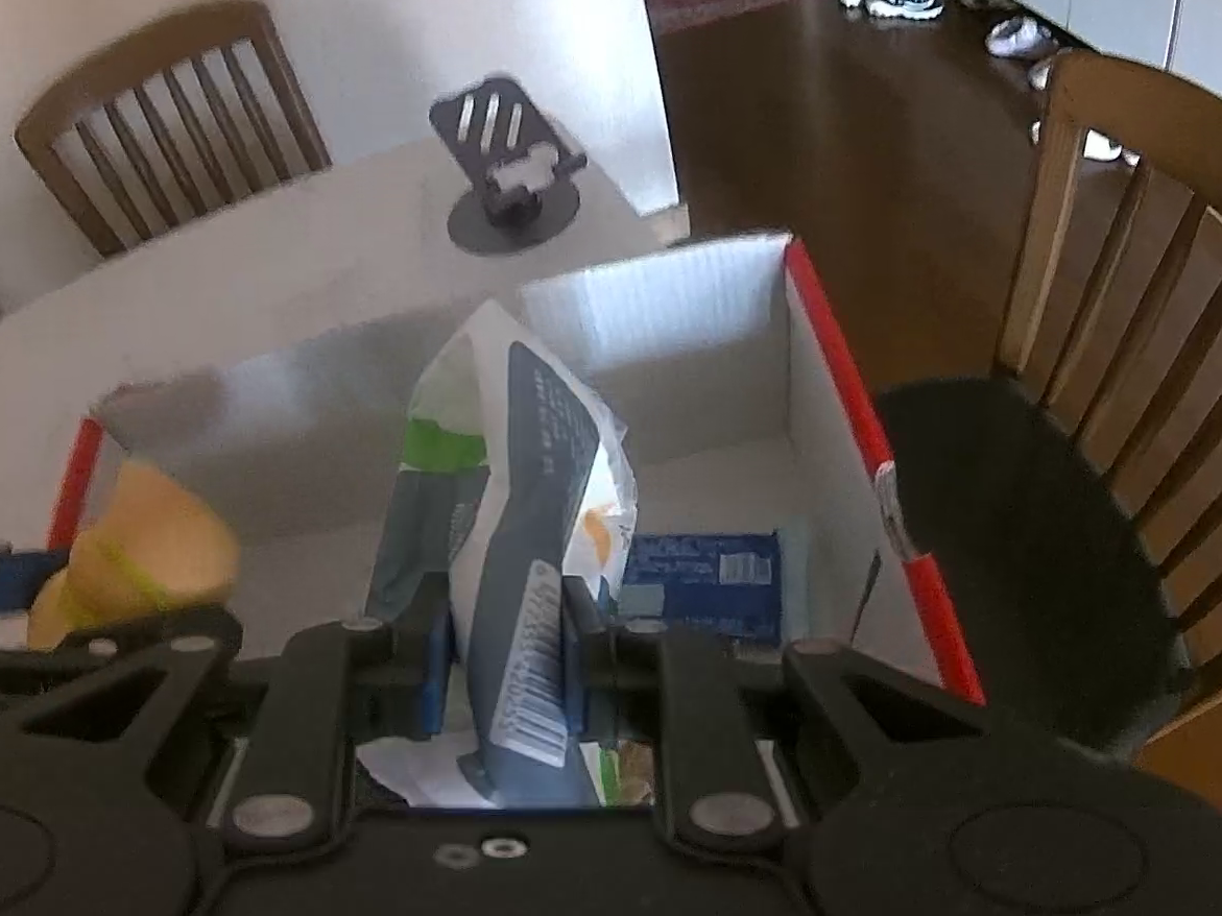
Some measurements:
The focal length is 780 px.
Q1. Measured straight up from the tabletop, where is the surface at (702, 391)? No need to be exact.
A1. 4 cm

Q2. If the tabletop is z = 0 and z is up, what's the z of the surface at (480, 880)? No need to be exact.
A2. 22 cm

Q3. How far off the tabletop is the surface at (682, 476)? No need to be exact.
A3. 0 cm

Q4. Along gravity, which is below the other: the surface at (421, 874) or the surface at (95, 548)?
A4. the surface at (95, 548)

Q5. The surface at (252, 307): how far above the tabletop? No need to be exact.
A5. 0 cm

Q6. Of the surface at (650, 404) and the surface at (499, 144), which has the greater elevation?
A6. the surface at (499, 144)

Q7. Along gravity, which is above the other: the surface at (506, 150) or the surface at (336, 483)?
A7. the surface at (506, 150)

